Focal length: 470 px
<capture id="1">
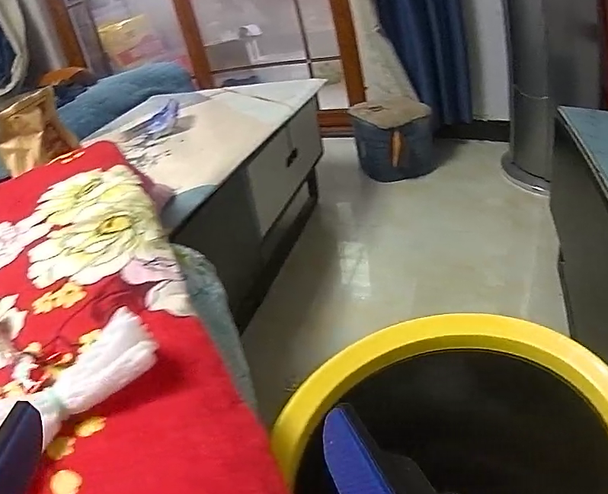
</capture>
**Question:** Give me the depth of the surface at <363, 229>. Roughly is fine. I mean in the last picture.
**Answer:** 1.5 m

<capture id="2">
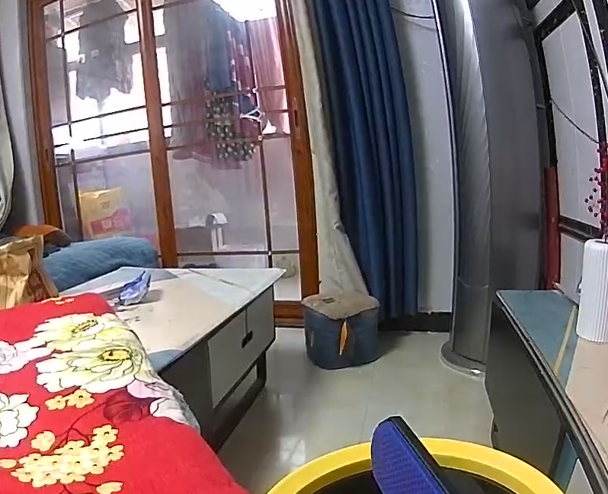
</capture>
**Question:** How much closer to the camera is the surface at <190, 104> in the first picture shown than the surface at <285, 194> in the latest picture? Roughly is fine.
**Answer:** 1.0 m

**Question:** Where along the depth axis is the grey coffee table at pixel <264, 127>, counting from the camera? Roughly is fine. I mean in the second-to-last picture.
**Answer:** 1.1 m

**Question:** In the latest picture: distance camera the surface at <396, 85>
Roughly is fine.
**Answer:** 1.9 m

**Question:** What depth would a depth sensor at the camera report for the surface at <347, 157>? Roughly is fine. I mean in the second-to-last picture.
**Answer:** 2.0 m

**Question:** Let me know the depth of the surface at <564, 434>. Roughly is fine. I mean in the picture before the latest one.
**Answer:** 0.3 m

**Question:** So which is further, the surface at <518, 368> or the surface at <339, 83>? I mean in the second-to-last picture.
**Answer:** The surface at <339, 83>

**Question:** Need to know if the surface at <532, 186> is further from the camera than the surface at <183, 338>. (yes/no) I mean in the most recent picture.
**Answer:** Yes

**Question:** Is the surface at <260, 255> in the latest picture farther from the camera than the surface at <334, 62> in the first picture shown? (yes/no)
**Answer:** Yes

